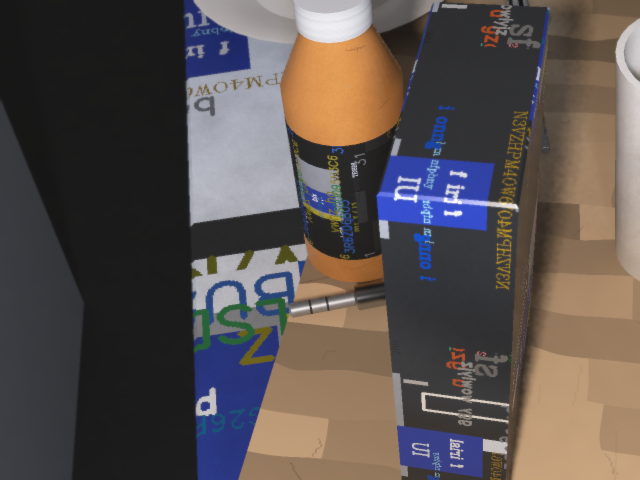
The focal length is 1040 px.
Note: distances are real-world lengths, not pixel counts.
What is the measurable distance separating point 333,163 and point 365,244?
4.9 centimetres

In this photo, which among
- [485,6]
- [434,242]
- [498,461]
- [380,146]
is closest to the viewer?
[434,242]

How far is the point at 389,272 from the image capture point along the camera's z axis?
29.5 centimetres

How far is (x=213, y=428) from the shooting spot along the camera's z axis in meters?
0.425

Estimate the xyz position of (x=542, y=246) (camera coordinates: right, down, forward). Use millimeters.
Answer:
(102, 3, 474)

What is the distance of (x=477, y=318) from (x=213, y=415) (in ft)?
0.540

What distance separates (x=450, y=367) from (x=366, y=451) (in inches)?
3.97

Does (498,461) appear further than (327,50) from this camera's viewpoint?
No

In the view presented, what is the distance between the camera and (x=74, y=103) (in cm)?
212.1

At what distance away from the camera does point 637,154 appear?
402 mm

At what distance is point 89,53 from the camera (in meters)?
2.240

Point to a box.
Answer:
(463, 237)

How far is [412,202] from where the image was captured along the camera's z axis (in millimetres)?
273

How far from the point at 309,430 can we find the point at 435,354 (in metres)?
0.116

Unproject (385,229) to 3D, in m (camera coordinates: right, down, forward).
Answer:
(0.018, -0.003, 0.282)

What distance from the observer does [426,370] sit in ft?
1.064

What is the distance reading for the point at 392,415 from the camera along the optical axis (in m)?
0.419

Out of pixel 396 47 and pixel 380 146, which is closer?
pixel 380 146
